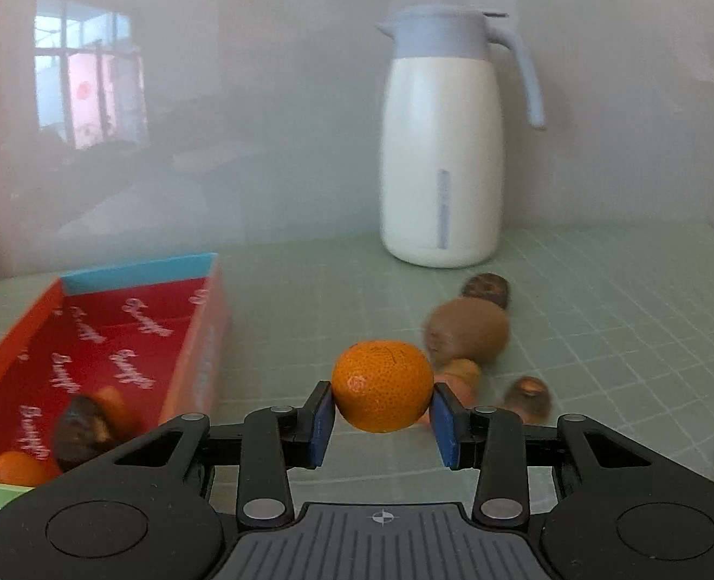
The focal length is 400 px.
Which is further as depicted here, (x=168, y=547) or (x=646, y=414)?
(x=646, y=414)

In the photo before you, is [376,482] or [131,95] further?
[131,95]

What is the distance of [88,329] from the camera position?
323mm

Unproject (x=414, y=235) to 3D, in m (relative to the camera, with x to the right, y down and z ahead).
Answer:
(0.056, -0.053, 0.393)

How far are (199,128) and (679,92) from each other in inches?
27.62

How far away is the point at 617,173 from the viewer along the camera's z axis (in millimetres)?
482

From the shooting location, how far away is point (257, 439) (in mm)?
85

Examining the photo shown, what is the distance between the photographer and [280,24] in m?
0.394

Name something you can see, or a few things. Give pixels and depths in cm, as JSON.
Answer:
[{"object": "tangerine", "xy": [382, 386], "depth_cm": 12.3}, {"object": "red box", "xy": [205, 332], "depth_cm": 25.1}, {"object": "dark fruit", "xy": [83, 432], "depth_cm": 18.0}]

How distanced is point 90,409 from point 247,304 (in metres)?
0.192

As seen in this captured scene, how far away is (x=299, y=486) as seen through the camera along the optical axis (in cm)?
19.0

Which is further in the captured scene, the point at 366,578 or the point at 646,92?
the point at 646,92

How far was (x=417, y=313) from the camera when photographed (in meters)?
0.334

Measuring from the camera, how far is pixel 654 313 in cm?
29.7

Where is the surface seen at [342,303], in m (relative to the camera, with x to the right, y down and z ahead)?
(-0.013, 0.012, 0.357)

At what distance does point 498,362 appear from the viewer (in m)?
0.268

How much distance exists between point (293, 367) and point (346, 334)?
0.053m

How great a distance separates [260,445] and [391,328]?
0.239 meters
